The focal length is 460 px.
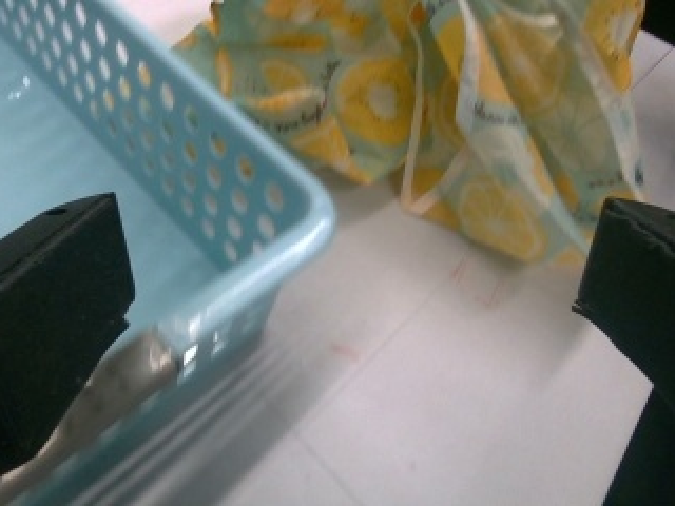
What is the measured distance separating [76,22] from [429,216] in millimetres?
192

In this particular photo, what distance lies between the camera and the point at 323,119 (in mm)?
205

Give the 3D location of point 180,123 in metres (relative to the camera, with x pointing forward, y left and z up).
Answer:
(0.168, 0.058, 0.048)

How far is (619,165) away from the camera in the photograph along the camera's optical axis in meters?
0.224

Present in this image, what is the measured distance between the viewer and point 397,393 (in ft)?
0.646

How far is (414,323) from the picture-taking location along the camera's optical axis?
21.9cm

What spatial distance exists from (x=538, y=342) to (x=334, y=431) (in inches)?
4.58

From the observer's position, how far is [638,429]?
21.6 centimetres

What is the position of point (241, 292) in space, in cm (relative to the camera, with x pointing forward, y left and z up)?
(11.3, 2.4, -1.0)

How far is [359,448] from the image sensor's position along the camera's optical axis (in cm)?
18.0

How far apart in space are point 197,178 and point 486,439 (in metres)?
0.162

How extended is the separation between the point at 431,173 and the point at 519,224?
0.065 metres

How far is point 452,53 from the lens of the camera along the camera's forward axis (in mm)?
208

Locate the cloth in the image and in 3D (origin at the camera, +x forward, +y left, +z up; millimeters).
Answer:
(427,104), at (241, -47, 78)

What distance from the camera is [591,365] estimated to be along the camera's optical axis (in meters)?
0.231

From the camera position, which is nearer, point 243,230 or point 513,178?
point 243,230

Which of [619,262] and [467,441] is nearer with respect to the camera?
[619,262]
